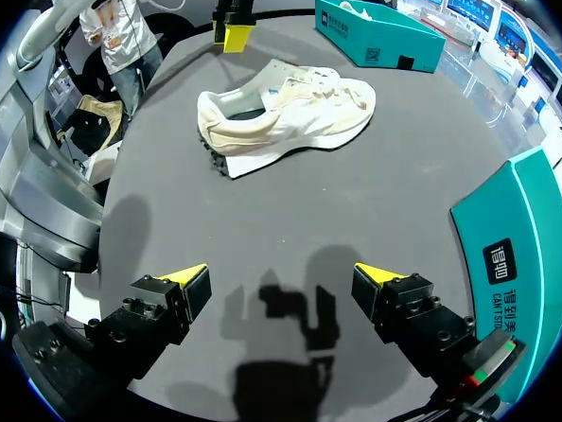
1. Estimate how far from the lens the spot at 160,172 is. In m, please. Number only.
0.307
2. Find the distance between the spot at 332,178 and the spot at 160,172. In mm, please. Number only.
290
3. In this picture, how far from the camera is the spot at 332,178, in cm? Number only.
27.2
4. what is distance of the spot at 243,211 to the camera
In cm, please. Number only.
26.5
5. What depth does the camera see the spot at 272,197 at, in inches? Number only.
10.6
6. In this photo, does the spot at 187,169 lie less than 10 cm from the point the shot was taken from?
No.
